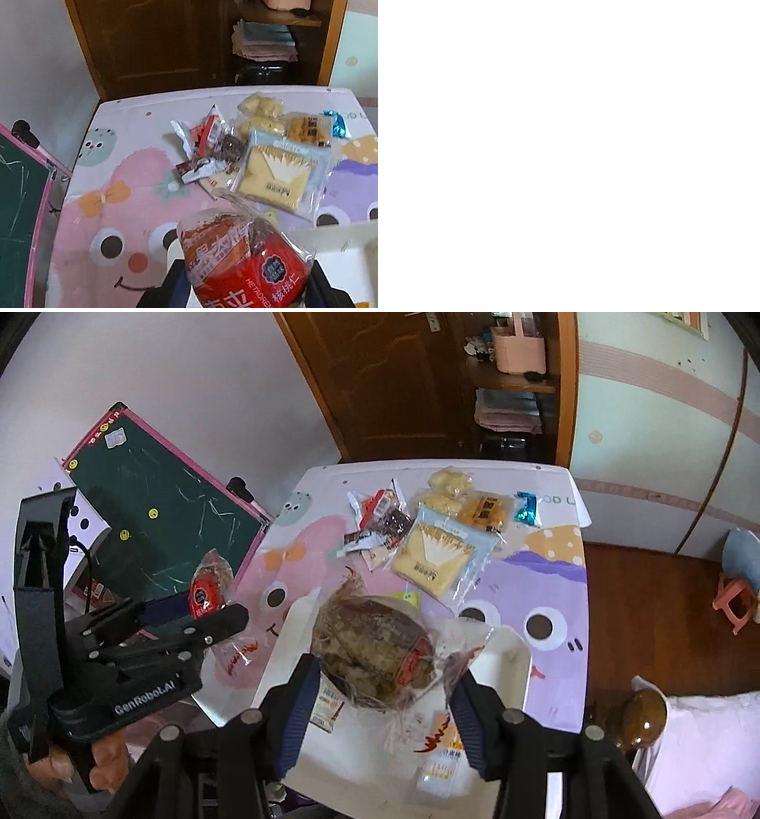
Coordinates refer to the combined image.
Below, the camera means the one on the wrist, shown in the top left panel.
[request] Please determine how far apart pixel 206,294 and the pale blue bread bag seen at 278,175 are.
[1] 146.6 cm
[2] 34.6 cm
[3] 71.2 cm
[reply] [2]
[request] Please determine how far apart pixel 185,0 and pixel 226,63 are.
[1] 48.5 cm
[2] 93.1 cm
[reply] [1]
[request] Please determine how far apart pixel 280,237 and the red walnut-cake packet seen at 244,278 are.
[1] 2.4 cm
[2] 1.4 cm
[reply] [1]
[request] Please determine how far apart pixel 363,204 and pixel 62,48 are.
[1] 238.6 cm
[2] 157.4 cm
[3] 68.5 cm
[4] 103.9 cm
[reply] [2]
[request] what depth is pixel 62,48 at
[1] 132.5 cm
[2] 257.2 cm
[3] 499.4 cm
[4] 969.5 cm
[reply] [1]
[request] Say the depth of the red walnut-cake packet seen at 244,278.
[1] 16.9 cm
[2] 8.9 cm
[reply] [2]
